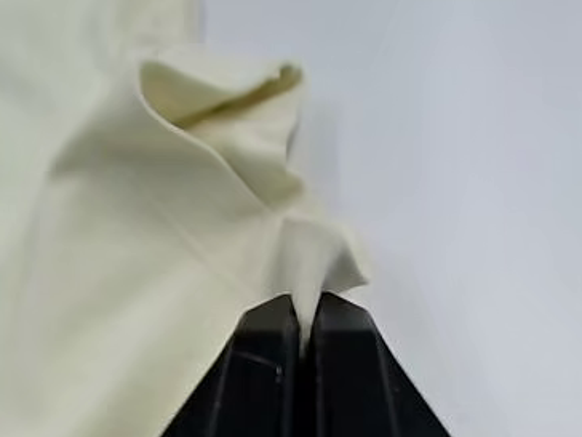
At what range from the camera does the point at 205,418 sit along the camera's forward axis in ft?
0.199

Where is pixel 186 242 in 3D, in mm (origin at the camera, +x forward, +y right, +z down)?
(126, -27, 6)

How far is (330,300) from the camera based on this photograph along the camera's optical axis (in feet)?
0.308

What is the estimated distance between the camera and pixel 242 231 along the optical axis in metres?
0.125

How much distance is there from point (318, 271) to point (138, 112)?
0.068 meters

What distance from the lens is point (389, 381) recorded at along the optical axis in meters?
0.069

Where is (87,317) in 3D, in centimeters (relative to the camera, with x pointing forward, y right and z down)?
(11.7, -4.9, 2.4)

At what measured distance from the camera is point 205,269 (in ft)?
0.396

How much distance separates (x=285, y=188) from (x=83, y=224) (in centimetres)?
5.4

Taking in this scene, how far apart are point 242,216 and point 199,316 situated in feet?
0.095

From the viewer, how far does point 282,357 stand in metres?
0.070

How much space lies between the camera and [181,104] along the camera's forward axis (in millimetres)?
142

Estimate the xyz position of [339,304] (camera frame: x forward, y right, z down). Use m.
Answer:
(0.092, 0.009, 0.017)

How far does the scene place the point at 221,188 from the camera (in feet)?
0.429

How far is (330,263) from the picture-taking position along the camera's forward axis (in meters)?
0.104

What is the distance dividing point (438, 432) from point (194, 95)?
0.111m
